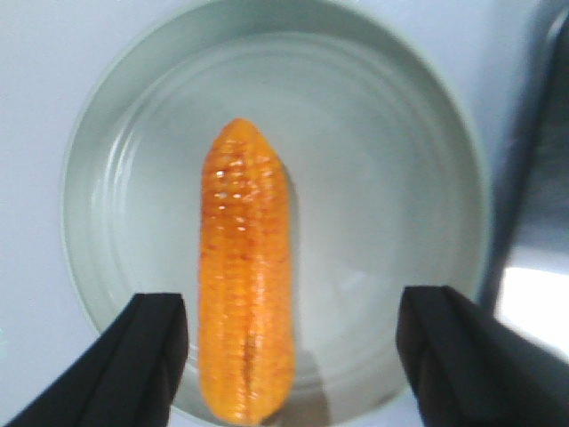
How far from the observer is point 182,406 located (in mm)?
217

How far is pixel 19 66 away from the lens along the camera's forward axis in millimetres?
246

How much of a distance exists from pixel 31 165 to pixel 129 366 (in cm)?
21.3

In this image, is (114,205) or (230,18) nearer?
(230,18)

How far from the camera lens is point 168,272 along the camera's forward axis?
0.228m

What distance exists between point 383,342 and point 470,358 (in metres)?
0.120

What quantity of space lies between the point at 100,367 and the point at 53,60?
212mm

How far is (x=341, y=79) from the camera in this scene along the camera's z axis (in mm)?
191

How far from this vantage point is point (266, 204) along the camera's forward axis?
0.177m

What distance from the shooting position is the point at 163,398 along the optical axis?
86 mm

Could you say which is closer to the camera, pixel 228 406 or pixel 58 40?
pixel 228 406

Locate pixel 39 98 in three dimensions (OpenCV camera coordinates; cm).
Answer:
(-13.5, -5.8, 24.5)

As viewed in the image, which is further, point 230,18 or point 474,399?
point 230,18

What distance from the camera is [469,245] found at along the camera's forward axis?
0.170 meters

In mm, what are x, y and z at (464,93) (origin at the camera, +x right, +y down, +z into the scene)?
(76, -45, 183)

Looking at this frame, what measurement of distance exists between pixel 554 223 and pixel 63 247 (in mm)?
215

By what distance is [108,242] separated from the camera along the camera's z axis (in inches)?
9.01
